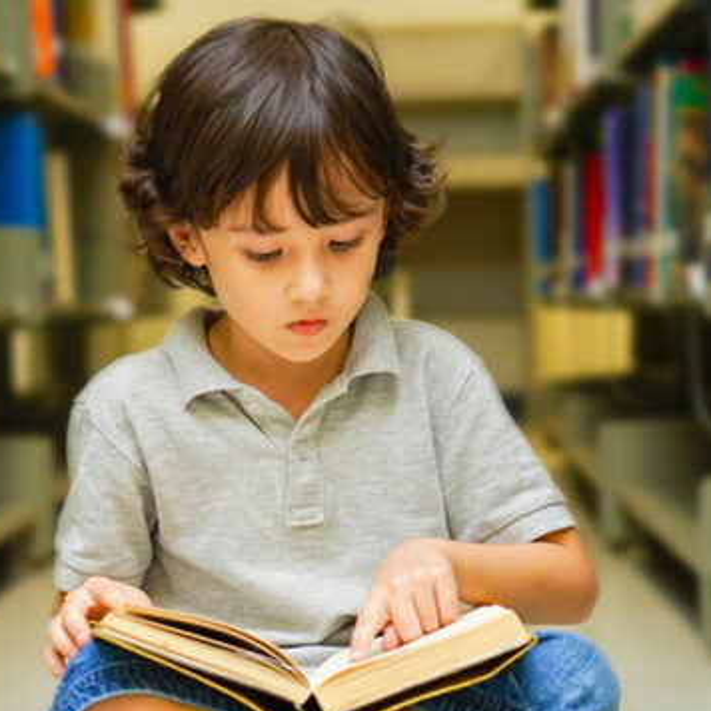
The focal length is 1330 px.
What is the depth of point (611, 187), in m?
2.57
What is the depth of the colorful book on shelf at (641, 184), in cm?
229.9
